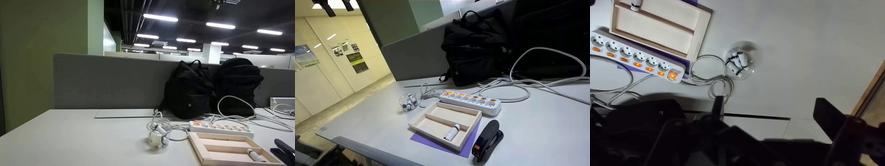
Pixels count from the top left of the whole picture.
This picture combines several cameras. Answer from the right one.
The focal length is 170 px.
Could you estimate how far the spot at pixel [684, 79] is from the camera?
0.69 metres from the camera.
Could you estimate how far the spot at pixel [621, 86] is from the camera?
0.67 metres from the camera.
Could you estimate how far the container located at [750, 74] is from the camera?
0.72 metres from the camera.
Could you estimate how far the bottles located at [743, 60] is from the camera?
0.64 metres from the camera.
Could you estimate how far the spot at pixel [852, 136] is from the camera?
0.09 metres from the camera.
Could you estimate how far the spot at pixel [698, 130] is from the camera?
0.11 metres from the camera.
